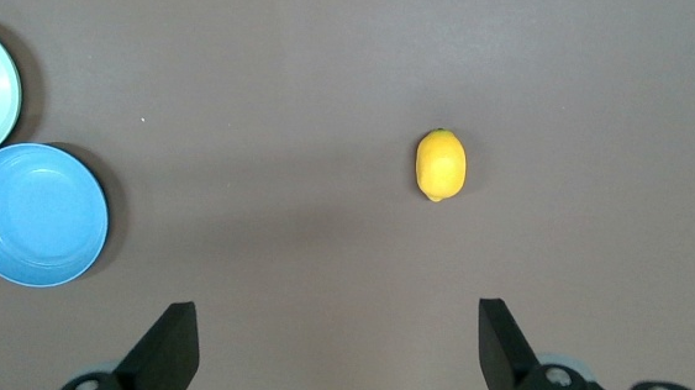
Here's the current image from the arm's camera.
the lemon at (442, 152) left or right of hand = right
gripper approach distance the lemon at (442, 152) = 41.4 centimeters
